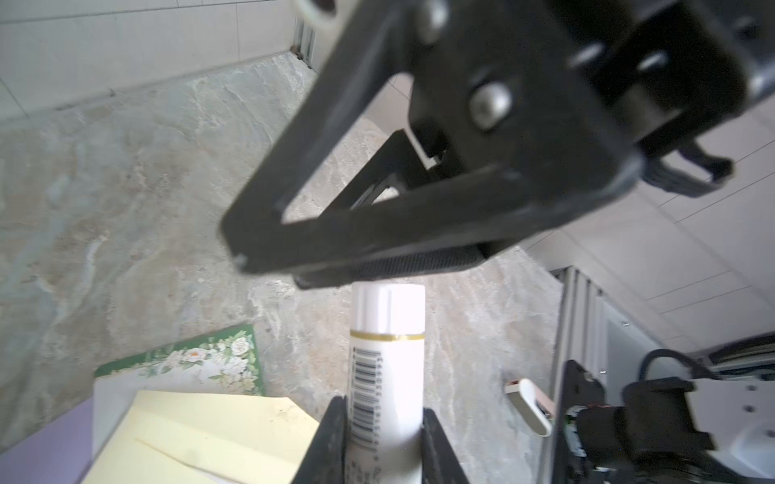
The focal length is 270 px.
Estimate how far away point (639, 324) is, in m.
0.562
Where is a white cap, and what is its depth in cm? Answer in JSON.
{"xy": [388, 306], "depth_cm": 7.9}
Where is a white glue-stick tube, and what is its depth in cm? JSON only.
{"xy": [383, 459], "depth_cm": 7.4}
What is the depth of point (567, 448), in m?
0.357
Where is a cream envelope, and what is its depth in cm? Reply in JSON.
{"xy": [243, 437], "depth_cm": 23.5}
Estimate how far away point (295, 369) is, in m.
0.290
